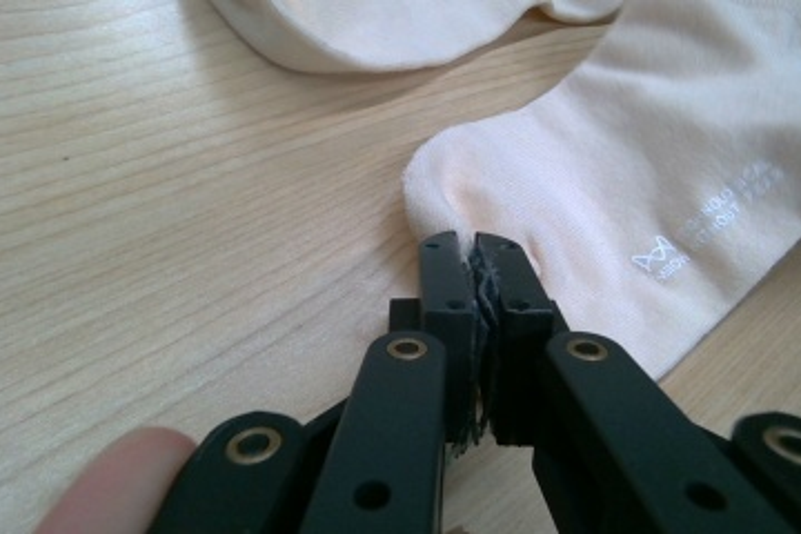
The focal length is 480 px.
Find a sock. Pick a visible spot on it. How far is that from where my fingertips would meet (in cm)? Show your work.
Where the fingertips would meet: pixel (461, 275), depth ≈ 11.2 cm
Sock: pixel (659, 176), depth ≈ 13.6 cm
Ahead = object depth − fingertip depth = 13.6 − 11.2 = 2.4 cm
Right of the fingertips ≈ 5.8 cm
Down from the fingertips ≈ -2.8 cm
Straight-line distance = √(ahead² + right² + down²) = √(2.4² + 5.8² + (-2.8)²) = 6.9 cm
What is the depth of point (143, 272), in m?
0.10
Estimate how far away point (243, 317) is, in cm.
10.1
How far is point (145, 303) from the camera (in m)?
0.10
